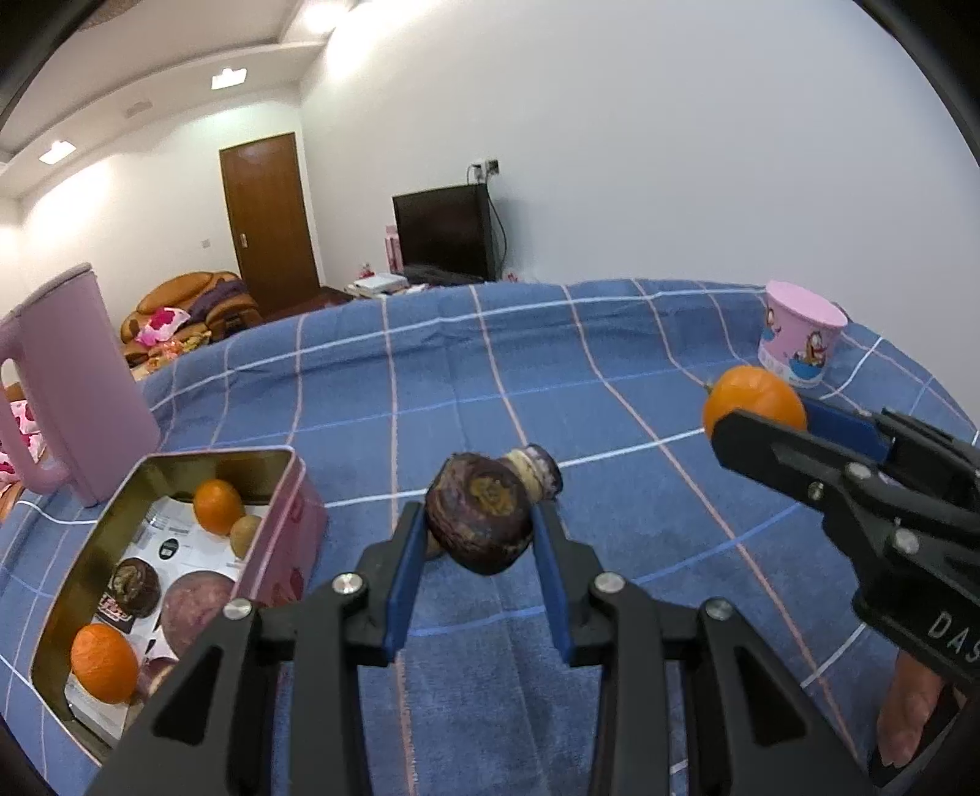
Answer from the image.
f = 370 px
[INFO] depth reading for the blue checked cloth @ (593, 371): 32.4cm
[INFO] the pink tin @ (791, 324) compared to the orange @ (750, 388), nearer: the orange
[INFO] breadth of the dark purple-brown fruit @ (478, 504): 3.6cm
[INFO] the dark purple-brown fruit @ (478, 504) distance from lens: 11.3cm
